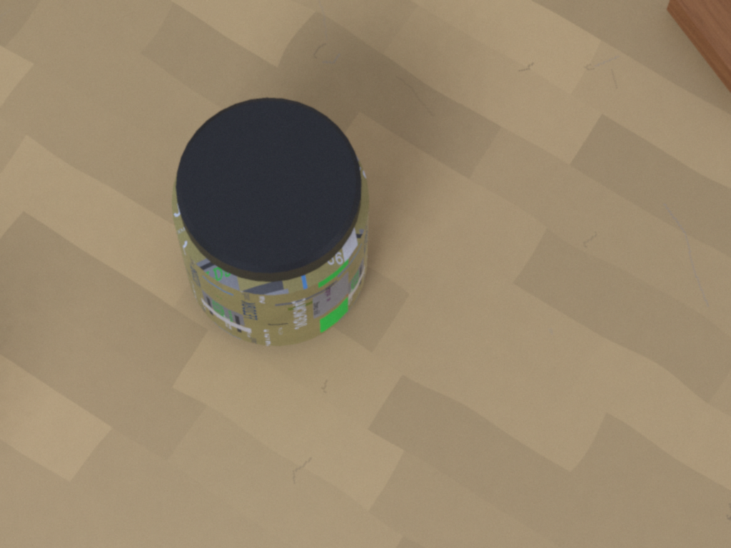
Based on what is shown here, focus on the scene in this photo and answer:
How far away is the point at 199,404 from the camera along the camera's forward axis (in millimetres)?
826

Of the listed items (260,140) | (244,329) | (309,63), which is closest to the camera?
(260,140)

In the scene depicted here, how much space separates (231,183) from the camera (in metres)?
0.749

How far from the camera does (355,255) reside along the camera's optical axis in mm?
772

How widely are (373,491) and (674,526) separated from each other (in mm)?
117

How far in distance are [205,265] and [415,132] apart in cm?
13.9

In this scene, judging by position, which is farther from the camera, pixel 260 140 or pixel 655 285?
pixel 655 285

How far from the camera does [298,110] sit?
0.757 m

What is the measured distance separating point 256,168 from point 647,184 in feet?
0.609

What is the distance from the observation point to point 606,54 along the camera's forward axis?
871 mm

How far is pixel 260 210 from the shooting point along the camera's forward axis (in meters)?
0.746

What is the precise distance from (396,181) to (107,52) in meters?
0.132

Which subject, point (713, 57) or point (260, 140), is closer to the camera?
point (260, 140)

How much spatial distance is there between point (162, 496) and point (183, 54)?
0.185m

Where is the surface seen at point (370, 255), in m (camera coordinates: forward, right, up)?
(0.845, 0.002, 0.008)

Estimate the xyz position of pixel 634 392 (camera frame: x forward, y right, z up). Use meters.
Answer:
(0.829, 0.106, -0.047)

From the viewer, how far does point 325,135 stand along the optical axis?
0.755m

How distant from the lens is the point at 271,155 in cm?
75.2

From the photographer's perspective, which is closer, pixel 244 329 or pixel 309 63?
pixel 244 329

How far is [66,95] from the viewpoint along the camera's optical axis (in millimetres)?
863

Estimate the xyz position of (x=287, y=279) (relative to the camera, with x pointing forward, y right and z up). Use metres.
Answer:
(0.751, -0.028, -0.002)

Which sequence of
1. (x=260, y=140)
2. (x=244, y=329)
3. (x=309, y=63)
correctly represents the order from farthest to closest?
(x=309, y=63)
(x=244, y=329)
(x=260, y=140)
